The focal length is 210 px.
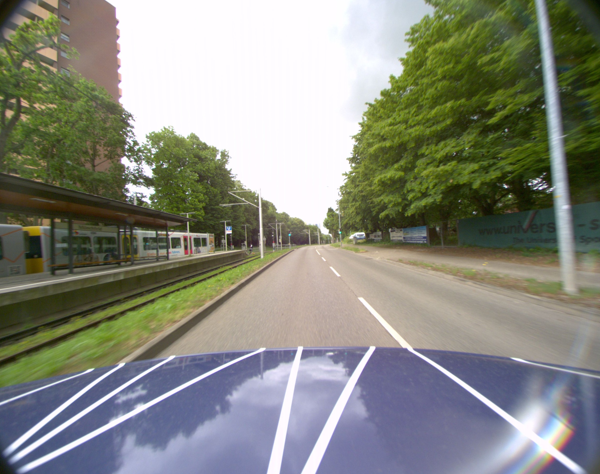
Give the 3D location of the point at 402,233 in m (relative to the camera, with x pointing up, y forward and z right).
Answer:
(0.43, 24.36, 11.69)

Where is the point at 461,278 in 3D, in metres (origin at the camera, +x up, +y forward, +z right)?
(-1.41, 7.28, 5.52)

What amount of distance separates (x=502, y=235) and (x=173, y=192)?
3758 centimetres

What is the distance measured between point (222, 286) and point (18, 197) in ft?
23.7

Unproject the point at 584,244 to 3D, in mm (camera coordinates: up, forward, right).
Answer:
(-283, 7949, 10630)

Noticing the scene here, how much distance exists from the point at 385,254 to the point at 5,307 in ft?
62.9

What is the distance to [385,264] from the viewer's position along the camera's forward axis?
12503 millimetres

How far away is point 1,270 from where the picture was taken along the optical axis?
9.72 metres

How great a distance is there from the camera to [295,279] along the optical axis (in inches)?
346

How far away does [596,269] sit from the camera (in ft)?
22.1

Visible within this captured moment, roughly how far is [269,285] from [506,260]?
35.3ft

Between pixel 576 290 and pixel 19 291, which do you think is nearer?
pixel 576 290

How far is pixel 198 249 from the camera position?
1004 inches

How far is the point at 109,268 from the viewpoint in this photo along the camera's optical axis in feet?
43.3

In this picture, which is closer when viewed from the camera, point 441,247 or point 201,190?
point 441,247

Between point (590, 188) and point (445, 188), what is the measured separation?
564 centimetres

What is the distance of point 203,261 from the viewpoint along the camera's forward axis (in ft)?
55.3

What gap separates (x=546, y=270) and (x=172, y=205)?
3760 cm

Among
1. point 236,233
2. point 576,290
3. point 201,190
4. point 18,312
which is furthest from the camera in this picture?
point 236,233

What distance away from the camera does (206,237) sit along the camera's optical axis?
90.4 ft

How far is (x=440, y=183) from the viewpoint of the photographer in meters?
9.66

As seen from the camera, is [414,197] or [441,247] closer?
[414,197]

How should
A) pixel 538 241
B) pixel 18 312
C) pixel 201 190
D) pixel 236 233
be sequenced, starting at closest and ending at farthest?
pixel 18 312
pixel 538 241
pixel 201 190
pixel 236 233
